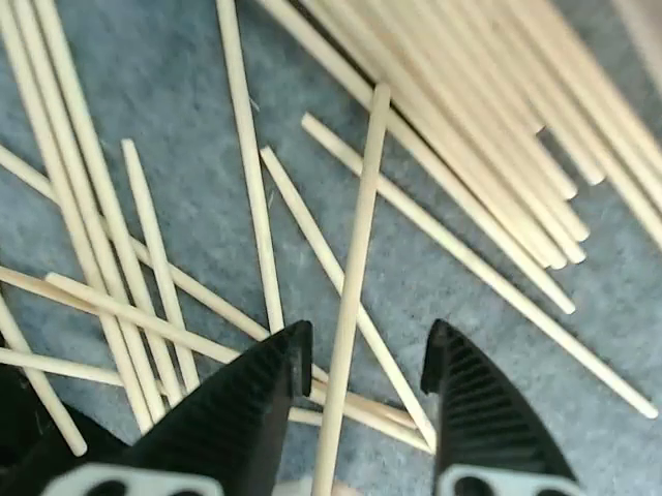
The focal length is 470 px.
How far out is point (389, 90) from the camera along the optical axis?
15.8 cm

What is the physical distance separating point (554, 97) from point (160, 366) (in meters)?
0.176

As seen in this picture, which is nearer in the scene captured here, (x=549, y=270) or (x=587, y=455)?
(x=549, y=270)

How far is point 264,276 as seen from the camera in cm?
18.2

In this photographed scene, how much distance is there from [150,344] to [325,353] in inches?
2.72

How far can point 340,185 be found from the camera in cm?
17.2

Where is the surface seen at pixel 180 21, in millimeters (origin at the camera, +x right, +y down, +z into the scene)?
(-54, -75, 155)

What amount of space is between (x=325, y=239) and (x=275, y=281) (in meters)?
0.026

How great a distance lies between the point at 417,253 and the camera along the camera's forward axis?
18.1 cm

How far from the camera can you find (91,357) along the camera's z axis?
0.659ft

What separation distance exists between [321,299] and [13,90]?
5.24 inches

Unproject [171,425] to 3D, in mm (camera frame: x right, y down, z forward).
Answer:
(-32, 32, 86)

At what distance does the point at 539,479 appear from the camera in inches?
2.87

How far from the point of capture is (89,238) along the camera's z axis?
6.78 inches

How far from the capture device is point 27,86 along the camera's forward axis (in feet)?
0.515

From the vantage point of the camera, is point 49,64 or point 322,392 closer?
point 49,64

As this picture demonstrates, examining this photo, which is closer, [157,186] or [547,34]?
[547,34]

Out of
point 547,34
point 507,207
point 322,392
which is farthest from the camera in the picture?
point 322,392

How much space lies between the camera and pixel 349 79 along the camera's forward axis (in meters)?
0.158

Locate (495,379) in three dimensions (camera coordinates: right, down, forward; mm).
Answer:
(33, 28, 101)

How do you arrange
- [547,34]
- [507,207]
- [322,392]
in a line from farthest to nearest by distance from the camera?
[322,392], [507,207], [547,34]

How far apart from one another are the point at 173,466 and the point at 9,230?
0.496 ft

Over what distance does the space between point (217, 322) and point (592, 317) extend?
15.2 centimetres
